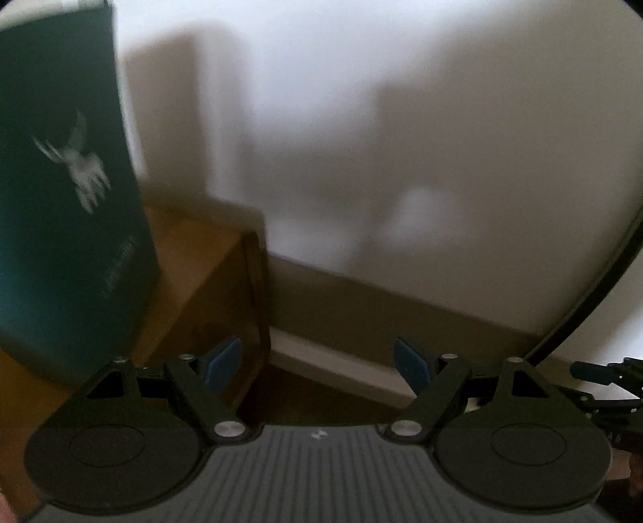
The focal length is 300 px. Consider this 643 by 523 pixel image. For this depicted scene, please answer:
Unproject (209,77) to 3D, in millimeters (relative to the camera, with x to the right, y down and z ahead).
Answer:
(-148, -260, 337)

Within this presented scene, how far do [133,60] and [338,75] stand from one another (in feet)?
1.08

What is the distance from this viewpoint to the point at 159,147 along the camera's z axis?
0.44 metres

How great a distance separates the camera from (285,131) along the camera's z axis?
1.249 feet

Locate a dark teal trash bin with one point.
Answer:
(60, 193)

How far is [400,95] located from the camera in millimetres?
305

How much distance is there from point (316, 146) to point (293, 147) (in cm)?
3.4

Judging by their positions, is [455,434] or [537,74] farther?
[537,74]

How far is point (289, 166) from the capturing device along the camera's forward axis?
42.0 centimetres

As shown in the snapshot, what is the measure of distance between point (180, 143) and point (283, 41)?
0.804 ft

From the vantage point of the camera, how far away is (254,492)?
0.133ft

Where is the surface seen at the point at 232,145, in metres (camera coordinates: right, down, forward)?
(-0.126, -0.182, 0.415)

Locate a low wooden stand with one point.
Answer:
(201, 274)

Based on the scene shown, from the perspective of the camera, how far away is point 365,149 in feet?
1.21

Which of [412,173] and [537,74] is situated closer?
[537,74]

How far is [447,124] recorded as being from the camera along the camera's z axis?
1.029ft

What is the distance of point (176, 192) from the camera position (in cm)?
51.3

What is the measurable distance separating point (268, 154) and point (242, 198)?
101 mm

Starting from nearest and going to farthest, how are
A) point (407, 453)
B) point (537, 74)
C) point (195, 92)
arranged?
point (407, 453) → point (537, 74) → point (195, 92)

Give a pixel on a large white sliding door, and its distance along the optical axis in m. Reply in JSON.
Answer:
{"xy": [402, 141], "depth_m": 0.348}
